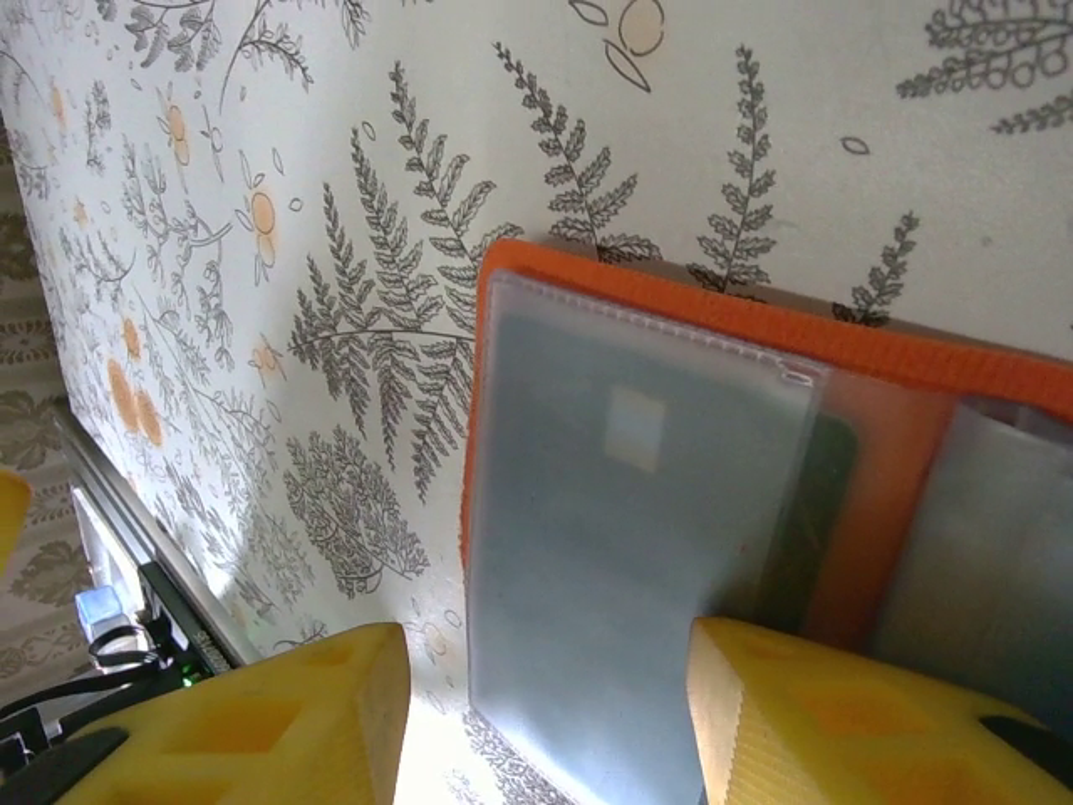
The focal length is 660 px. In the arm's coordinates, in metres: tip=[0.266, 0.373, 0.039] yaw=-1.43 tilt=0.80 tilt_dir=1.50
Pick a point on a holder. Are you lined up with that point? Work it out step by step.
Holder: at (938, 361)
Where the gripper would land if lowered vertically: (619, 604)
Error right in the picture ≈ 0.039 m
Error up in the picture ≈ 0.044 m
Picture right, in the arm's axes = (cos(yaw), sin(yaw)) = (cos(-1.43), sin(-1.43)) = (0.140, -0.990)
Picture up, in the arm's axes = (-sin(yaw), cos(yaw)) = (0.990, 0.140)
Move = error right × picture right + error up × picture up = 0.039 × (0.140, -0.990) + 0.044 × (0.990, 0.140) = (0.049, -0.032) m
New position = tip + move = (0.266, 0.373) + (0.049, -0.032) = (0.315, 0.341) m
Length of the move = √(0.049² + (-0.032)²) = 0.059 m
Lined up (within 0.02 m)? 0.059 ≥ 0.02, so no
